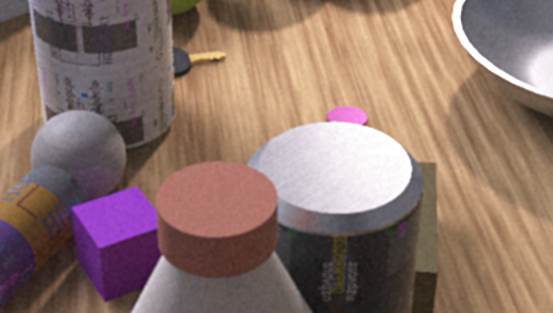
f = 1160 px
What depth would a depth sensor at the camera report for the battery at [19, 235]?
The depth is 47.9 cm.
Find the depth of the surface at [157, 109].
Depth: 56.9 cm.
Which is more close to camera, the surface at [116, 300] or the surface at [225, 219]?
The surface at [225, 219].
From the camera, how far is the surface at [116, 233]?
The surface at [116, 233] sits about 47.9 cm away.
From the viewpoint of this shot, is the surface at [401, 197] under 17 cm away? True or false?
False
